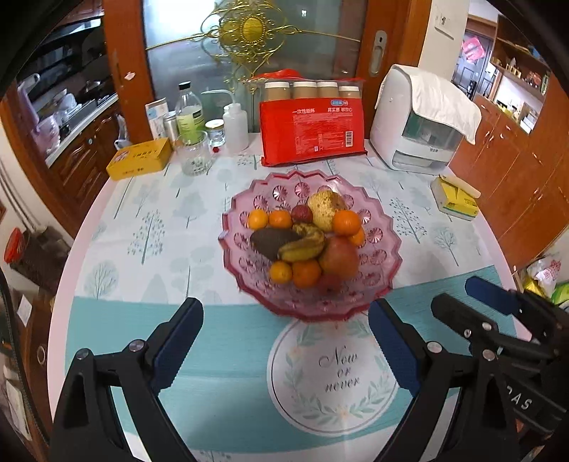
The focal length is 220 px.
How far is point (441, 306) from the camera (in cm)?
11.4
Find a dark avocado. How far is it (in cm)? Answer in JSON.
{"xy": [272, 240], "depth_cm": 31.6}
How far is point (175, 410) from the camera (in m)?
0.21
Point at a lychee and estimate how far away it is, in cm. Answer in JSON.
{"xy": [301, 213], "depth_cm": 34.4}
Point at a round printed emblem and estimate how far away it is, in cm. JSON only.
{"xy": [334, 373], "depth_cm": 26.4}
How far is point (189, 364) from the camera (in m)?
0.26
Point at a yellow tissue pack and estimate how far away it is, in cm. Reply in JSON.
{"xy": [455, 203], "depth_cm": 42.8}
